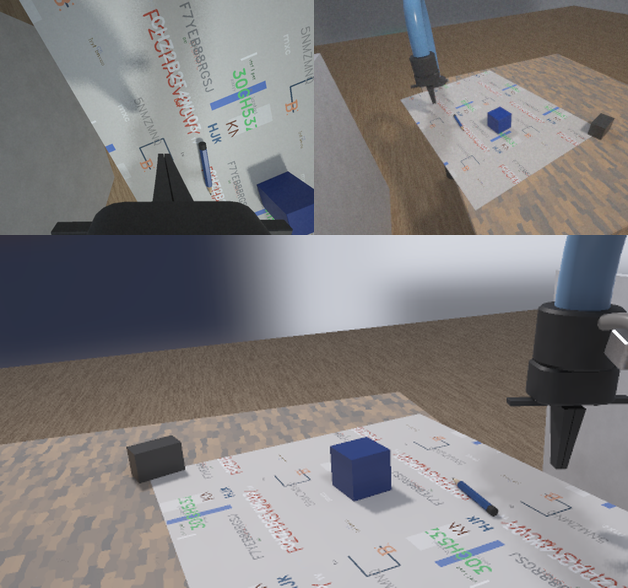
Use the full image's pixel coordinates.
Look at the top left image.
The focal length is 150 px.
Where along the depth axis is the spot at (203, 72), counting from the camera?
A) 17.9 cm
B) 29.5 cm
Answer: A)
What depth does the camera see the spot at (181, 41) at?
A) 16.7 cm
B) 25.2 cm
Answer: A)
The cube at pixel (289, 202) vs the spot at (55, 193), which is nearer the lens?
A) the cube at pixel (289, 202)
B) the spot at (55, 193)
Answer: A)
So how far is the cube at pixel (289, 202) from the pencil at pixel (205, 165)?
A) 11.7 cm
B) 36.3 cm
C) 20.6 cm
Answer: A)
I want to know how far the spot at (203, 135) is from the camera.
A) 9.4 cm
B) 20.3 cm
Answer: B)
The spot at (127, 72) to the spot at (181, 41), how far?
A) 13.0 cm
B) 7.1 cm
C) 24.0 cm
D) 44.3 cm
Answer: B)
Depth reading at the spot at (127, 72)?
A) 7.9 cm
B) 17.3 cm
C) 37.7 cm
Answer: B)
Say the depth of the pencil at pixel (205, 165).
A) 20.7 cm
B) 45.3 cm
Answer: A)
